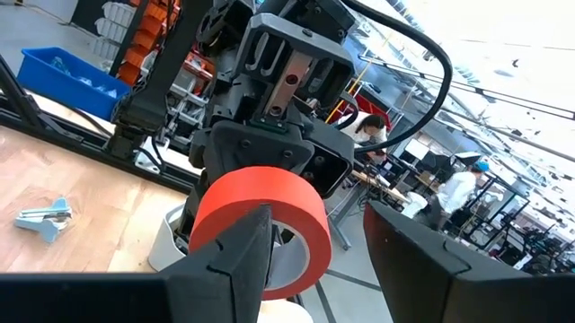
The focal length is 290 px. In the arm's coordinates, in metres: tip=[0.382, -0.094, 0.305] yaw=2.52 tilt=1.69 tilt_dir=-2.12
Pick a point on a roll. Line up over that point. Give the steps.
Roll: at (268, 187)
Spot straight below the gripper: (312, 220)
Gap right in the picture: about -0.019 m
Gap up in the picture: about 0.010 m
Picture right, in the arm's axes = (cos(yaw), sin(yaw)) = (cos(2.52), sin(2.52)) = (-0.813, 0.582)
Picture up, in the arm's axes = (-sin(yaw), cos(yaw)) = (-0.582, -0.813)
Move = gap right * picture right + gap up * picture up = -0.019 * (-0.813, 0.582) + 0.010 * (-0.582, -0.813) = (0.010, -0.019) m
Target = tip + move = (0.382, -0.094) + (0.010, -0.019) = (0.392, -0.113) m
Distance to move = sqrt(0.010^2 + (-0.019)^2) = 0.021 m
Lined up before the move (within 0.02 m)? 0.021 >= 0.02, so no
